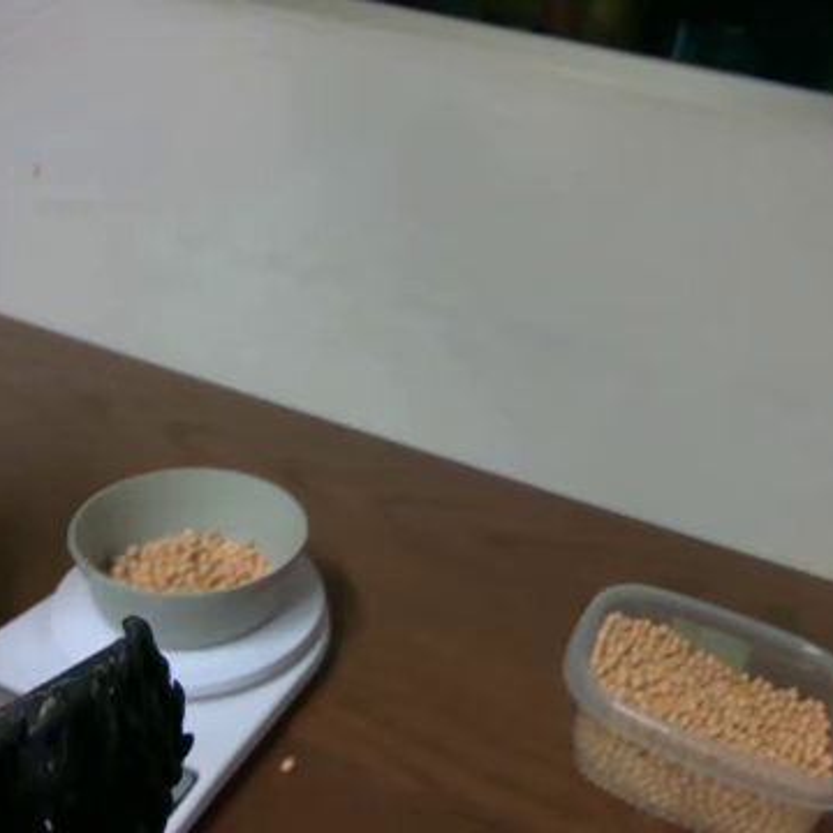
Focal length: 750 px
State the lateral offset of the scale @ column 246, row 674 with respect to the gripper tips. Just about 0.14 metres left.
How far does the scale lie from the point of view of this shot? I'd estimate 0.38 metres.
Side of the bowl @ column 165, row 500 with respect to the end effector: left or right? Left for the bowl @ column 165, row 500.
Depth of the bowl @ column 165, row 500 from the viewer? About 0.44 metres from the camera.
